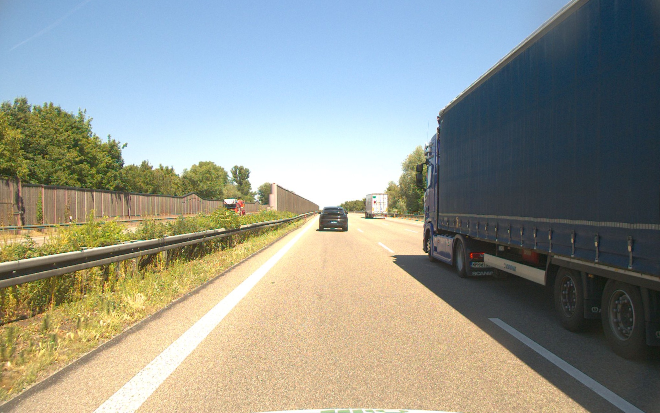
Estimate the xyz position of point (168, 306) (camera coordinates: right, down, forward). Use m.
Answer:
(-2.61, 1.54, 8.70)

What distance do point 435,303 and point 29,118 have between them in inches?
2006

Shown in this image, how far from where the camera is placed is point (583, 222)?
6.78 m

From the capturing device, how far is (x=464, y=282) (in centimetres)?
1180

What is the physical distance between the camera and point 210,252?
1759 cm

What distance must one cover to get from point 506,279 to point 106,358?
7.93 meters

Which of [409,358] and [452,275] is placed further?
[452,275]

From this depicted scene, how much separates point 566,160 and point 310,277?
21.5 feet

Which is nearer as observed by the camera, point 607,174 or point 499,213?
point 607,174

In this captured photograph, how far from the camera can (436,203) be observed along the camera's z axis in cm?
1577

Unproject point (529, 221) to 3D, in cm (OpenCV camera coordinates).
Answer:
(299, 28, 857)

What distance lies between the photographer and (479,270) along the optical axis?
37.8ft

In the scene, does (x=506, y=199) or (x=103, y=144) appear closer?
(x=506, y=199)

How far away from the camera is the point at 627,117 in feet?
19.1

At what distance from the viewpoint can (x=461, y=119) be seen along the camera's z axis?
12.9m

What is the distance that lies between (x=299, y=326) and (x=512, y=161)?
15.2 feet

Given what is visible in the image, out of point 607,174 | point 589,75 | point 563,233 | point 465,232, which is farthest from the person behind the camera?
point 465,232

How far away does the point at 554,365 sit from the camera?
18.1ft

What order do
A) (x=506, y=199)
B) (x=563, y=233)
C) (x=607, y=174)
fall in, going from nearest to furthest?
1. (x=607, y=174)
2. (x=563, y=233)
3. (x=506, y=199)

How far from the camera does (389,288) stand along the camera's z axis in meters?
10.9

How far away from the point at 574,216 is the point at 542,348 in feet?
5.80

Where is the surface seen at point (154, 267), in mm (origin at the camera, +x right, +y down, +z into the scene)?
(-4387, 1487, 13486)

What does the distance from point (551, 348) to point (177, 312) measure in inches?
201
